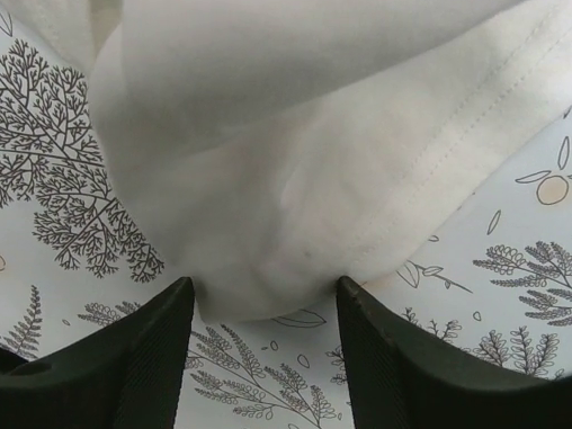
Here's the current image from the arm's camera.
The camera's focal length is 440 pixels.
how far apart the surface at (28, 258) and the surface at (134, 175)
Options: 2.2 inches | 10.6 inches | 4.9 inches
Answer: 2.2 inches
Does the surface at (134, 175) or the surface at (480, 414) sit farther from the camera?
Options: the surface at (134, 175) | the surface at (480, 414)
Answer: the surface at (134, 175)
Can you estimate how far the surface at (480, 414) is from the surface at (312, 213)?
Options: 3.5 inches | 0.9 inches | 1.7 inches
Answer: 3.5 inches
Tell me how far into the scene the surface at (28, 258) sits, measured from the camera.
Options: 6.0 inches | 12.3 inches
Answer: 6.0 inches
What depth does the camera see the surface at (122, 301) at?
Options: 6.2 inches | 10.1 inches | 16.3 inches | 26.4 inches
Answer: 6.2 inches
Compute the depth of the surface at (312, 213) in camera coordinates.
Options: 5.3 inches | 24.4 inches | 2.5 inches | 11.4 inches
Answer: 5.3 inches
